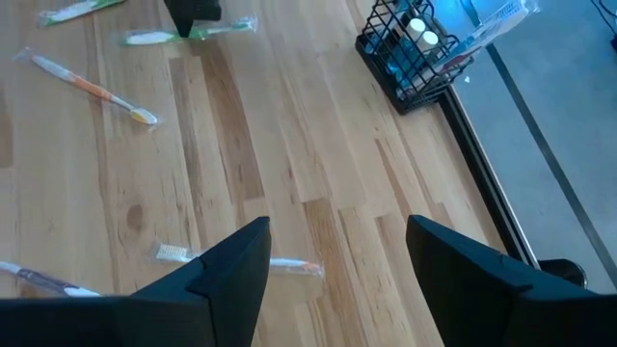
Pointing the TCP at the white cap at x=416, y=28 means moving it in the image up.
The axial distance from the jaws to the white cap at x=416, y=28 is 38.1 centimeters.
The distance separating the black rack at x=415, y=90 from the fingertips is 40.2 centimeters.
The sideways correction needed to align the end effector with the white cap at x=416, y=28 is 13.2 centimeters right.
